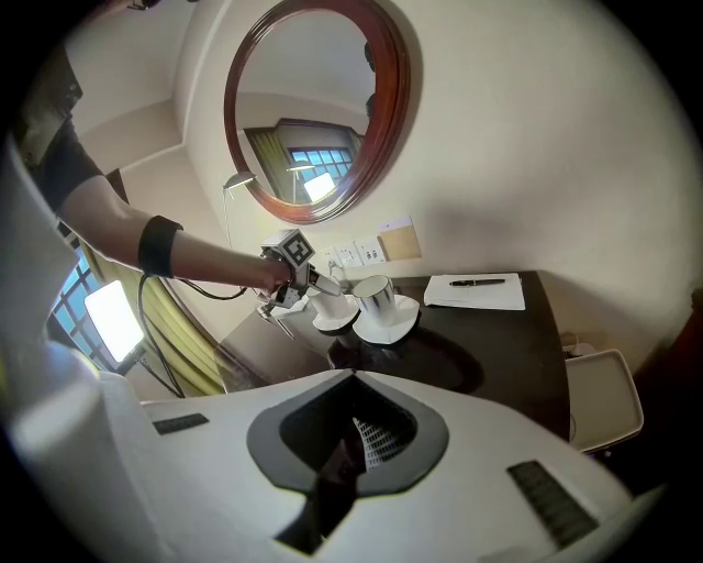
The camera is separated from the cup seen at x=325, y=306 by 411 mm.
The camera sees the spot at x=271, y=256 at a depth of 305 mm.
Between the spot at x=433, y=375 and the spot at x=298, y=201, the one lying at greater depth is the spot at x=298, y=201.
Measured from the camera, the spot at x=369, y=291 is 322 mm away.
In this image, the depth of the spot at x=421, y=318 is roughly 330 mm.
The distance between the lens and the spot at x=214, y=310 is 1075 mm.
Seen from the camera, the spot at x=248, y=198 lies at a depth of 718 mm.
